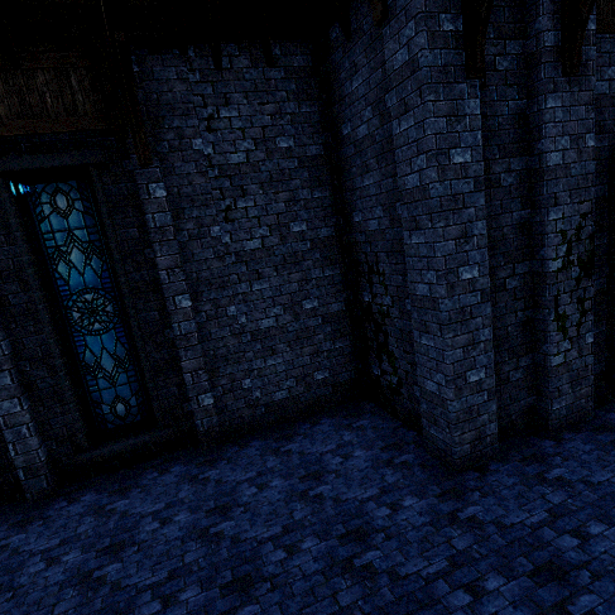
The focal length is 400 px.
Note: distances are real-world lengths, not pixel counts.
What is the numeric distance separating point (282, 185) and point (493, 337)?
182 inches

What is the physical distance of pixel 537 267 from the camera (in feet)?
20.3

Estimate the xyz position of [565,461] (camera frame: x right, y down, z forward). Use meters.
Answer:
(3.74, 2.25, 5.79)

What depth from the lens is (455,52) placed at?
5.05 m

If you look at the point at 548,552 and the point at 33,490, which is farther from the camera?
the point at 33,490

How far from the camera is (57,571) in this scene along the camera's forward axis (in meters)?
5.15

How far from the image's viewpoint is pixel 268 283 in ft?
26.1

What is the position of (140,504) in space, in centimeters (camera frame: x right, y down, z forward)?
(-269, 318, 633)

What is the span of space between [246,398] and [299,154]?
487 centimetres

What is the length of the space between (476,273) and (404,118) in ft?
7.43

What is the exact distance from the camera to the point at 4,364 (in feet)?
21.2

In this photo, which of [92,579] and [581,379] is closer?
[92,579]

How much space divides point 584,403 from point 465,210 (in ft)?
13.2

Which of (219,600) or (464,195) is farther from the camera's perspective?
(464,195)

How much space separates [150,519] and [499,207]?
22.7ft

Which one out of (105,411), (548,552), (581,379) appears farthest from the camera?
(105,411)

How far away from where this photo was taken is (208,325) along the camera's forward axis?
763 cm

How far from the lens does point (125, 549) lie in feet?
17.6

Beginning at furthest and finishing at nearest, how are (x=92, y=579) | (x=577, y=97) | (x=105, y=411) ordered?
(x=105, y=411) → (x=577, y=97) → (x=92, y=579)

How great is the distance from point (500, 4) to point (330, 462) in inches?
276

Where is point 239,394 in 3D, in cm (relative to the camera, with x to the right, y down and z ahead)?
(-137, 176, 798)

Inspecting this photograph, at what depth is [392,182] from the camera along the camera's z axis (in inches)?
255

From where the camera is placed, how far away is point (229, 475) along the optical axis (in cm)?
677
